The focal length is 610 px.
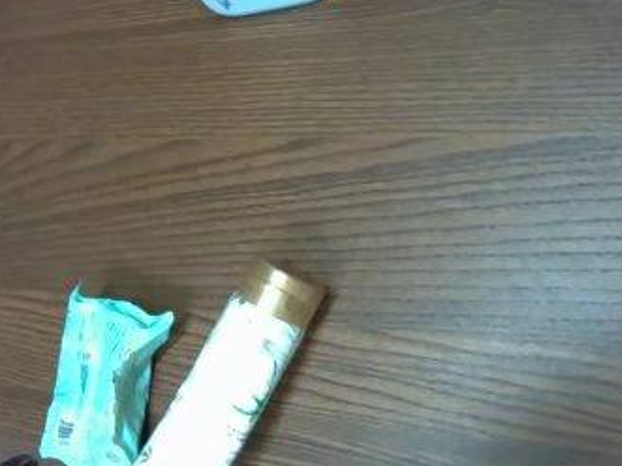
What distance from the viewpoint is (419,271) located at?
0.36 m

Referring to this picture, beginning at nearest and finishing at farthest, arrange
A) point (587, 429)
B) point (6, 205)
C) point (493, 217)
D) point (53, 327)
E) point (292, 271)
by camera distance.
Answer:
point (587, 429)
point (493, 217)
point (292, 271)
point (53, 327)
point (6, 205)

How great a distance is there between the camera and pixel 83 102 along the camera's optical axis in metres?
0.49

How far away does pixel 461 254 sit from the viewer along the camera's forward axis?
356 mm

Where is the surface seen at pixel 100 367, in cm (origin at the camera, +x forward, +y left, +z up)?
(40.9, 14.0, -9.0)

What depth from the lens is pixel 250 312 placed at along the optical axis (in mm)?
359

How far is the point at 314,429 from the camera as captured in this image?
37.1cm

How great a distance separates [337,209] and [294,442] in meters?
0.15

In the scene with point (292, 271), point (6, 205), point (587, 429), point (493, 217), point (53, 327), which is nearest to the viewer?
point (587, 429)

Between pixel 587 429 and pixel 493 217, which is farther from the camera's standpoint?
pixel 493 217

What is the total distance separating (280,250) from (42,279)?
0.20 metres

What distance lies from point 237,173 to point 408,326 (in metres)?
0.16

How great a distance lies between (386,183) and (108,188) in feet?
0.71

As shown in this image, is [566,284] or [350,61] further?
[350,61]

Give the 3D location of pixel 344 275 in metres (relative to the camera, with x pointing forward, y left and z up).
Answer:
(0.382, -0.022, -0.027)

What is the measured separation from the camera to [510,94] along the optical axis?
363mm

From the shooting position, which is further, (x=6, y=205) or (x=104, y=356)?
(x=6, y=205)

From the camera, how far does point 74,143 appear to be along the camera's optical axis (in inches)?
19.20

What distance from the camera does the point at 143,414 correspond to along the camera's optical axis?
0.41 m

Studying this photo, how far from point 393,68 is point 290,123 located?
7.7 cm

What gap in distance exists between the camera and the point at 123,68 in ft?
1.58

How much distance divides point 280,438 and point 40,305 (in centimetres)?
22.1

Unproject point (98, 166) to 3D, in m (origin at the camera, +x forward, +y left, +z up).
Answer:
(0.474, 0.160, 0.050)
